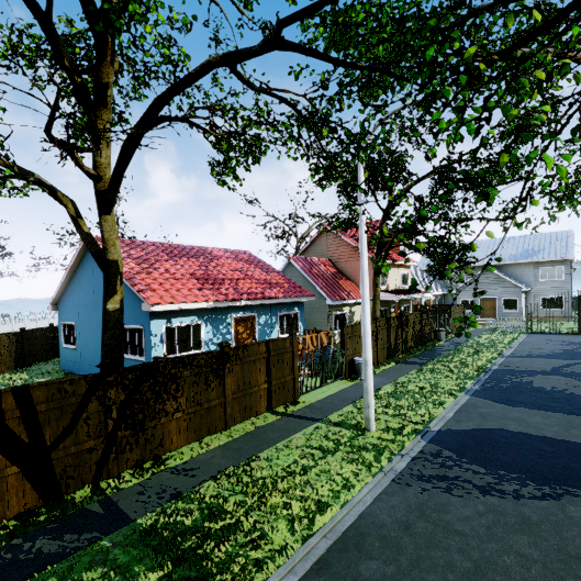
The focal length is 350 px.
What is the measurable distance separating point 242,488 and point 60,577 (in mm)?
3275

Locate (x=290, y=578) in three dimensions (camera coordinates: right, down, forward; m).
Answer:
(0.00, 4.24, 5.03)

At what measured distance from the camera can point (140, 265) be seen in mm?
15706

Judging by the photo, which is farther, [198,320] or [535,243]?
[535,243]

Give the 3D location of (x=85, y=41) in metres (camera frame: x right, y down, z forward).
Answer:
(-5.40, -6.53, 9.43)

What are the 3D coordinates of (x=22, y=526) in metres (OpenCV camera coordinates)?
(-4.86, 4.30, 6.19)

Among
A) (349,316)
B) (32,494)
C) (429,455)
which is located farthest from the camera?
(349,316)

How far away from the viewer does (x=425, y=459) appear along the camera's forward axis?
844 centimetres

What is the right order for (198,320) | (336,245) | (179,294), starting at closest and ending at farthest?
(179,294)
(198,320)
(336,245)

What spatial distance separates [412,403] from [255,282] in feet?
33.5

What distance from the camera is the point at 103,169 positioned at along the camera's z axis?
8.73 m

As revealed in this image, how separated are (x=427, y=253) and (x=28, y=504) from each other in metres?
20.6

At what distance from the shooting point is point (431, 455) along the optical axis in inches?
341

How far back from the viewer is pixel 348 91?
14.6 metres

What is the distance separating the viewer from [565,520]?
605cm

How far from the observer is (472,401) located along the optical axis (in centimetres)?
1266

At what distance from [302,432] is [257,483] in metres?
2.96

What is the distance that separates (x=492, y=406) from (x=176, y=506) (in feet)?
34.6

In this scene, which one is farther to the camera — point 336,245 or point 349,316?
point 336,245

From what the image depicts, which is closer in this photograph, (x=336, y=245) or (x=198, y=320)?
(x=198, y=320)

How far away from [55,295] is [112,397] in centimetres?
1468

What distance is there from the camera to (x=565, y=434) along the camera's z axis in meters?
9.54

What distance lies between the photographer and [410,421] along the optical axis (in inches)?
429
